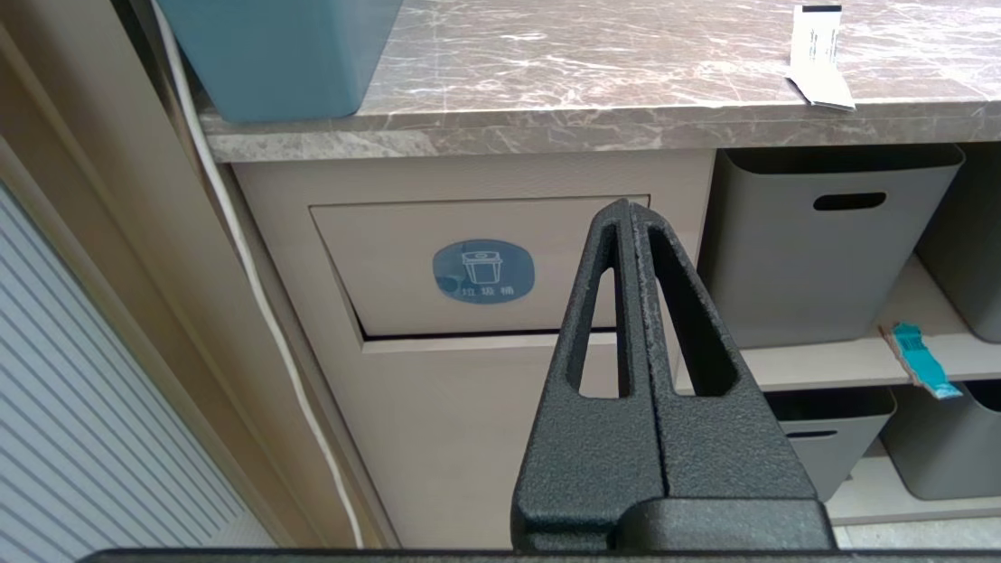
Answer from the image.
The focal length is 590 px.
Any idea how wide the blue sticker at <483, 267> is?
10.1 cm
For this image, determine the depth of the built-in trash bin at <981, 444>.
91.2 cm
